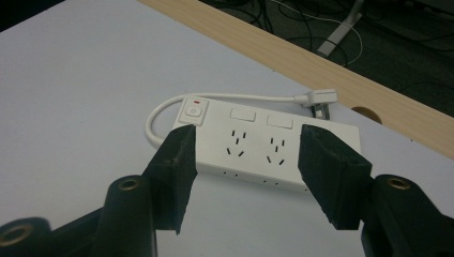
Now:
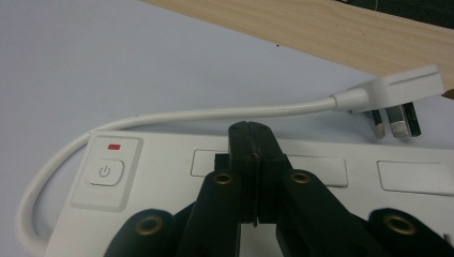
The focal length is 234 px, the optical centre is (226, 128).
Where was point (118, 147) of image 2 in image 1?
[198, 102]
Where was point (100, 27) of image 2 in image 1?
[176, 43]
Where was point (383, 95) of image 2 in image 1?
[312, 98]
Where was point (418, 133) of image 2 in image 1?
[328, 118]
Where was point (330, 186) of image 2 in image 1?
[285, 128]
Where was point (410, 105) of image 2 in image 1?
[326, 106]
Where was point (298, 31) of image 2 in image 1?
[286, 64]
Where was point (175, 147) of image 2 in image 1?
[223, 106]
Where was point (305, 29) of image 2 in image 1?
[290, 64]
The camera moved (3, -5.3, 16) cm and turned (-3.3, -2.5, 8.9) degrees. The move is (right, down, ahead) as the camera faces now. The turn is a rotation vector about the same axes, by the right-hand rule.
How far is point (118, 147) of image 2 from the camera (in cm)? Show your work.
Same point in image 1: (198, 102)
Lens distortion: small
With the camera's turn undone = (198, 102) rotated by (3.3, 2.5, -8.9) degrees = (203, 92)
Disparity in x = 203 − 118 = 85 px
Pixels from centre = 203 − 226 = -23 px
Depth = (focal length × move right − pixels from centre × move ahead) / disparity = (234 × 3 − (-23) × 16) / 85 = (702 − (-368)) / 85 = 1070 / 85 = 12.6 cm
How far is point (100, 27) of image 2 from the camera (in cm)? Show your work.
Same point in image 1: (176, 43)
Lens distortion: small
With the camera's turn undone = (176, 43) rotated by (3.3, 2.5, -8.9) degrees = (172, 37)
Disparity in x = 172 − 100 = 72 px
Pixels from centre = 172 − 226 = -54 px
Depth = (focal length × move right − pixels from centre × move ahead) / disparity = (234 × 3 − (-54) × 16) / 72 = (702 − (-864)) / 72 = 1566 / 72 = 21.8 cm
